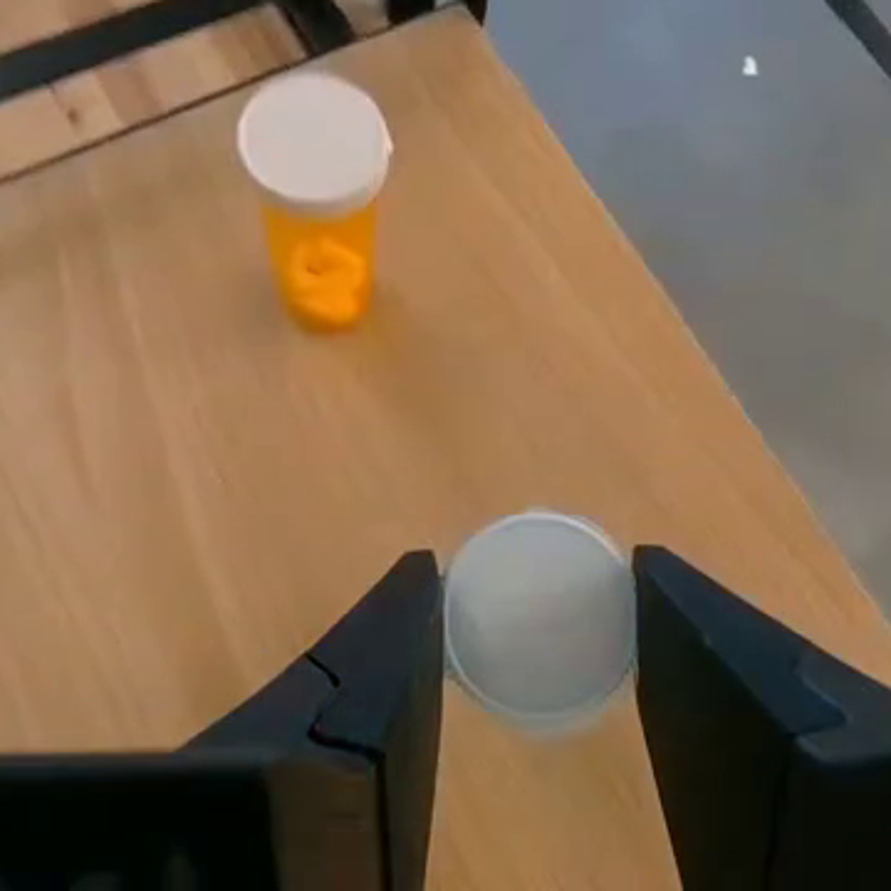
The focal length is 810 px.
The white cap near 310,124 has a width of 2.6 centimetres.
